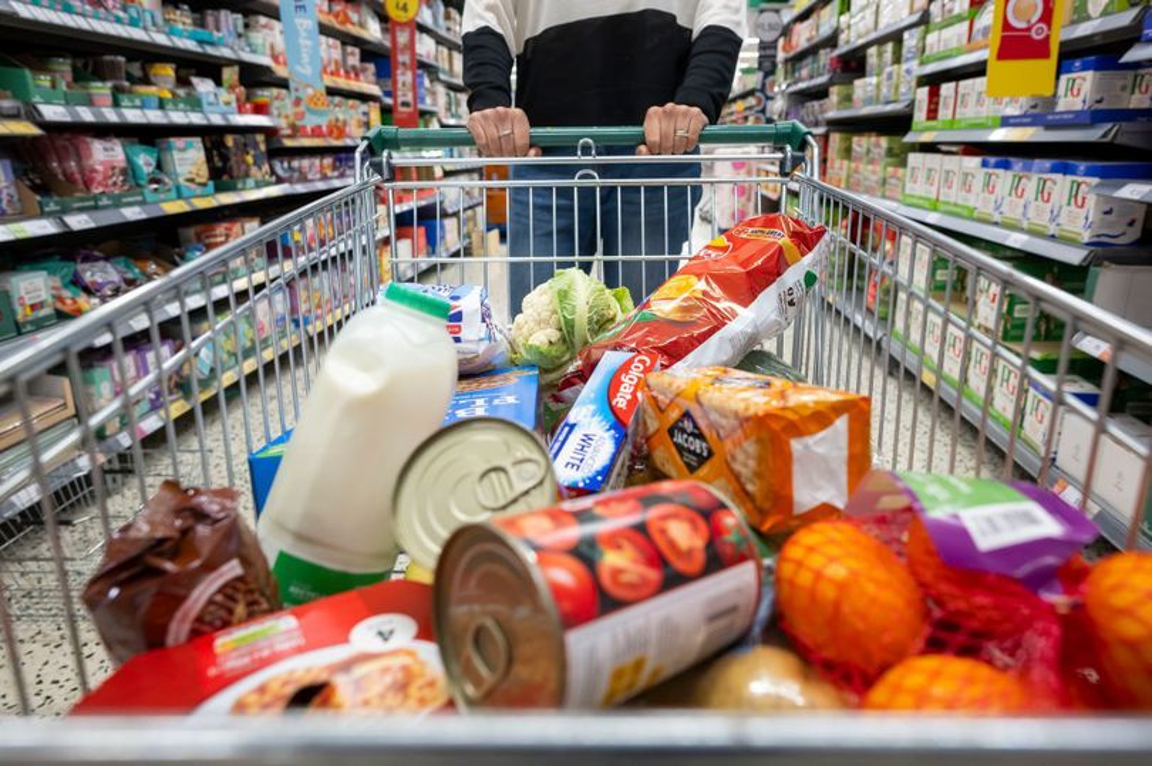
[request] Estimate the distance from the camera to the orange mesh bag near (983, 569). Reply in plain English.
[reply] It's 0.443 metres away.
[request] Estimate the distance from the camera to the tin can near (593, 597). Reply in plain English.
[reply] It's 0.391 metres away.
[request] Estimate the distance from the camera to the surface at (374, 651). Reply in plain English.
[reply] It's 0.473 metres away.
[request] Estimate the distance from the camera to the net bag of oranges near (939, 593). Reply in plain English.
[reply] It's 0.455 metres away.
